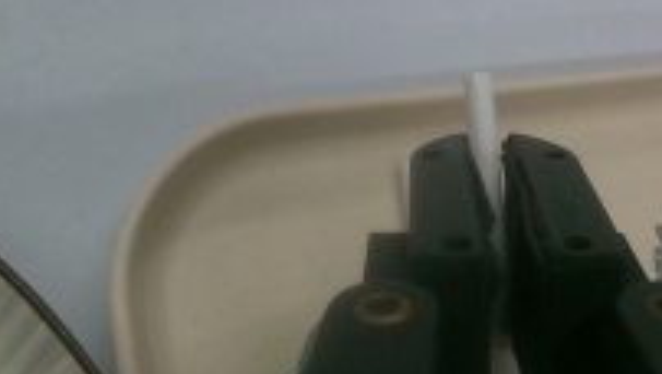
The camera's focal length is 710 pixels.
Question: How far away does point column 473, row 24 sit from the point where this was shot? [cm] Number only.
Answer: 17.6

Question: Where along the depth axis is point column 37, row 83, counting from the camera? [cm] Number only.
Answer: 14.3

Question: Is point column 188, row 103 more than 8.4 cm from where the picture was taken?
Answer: yes

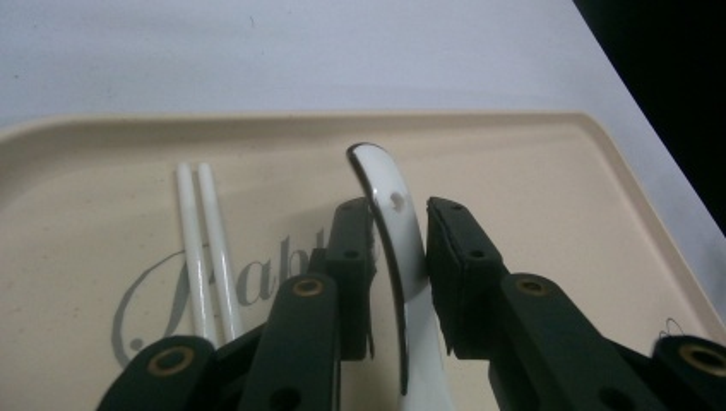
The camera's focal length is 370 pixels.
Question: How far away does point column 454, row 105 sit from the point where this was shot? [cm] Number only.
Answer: 21.3

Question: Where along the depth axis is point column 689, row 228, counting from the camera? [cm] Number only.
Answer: 36.3

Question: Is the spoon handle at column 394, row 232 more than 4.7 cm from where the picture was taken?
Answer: yes

